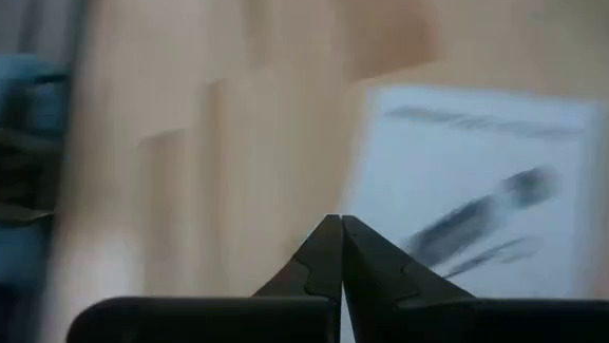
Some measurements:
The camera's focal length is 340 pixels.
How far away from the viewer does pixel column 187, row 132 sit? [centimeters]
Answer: approximately 20.3 centimeters
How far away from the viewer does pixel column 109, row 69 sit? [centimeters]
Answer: approximately 24.3 centimeters
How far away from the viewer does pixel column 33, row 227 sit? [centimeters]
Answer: approximately 19.7 centimeters
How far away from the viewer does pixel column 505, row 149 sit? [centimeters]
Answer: approximately 14.6 centimeters
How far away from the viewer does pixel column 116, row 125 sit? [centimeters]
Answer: approximately 22.3 centimeters
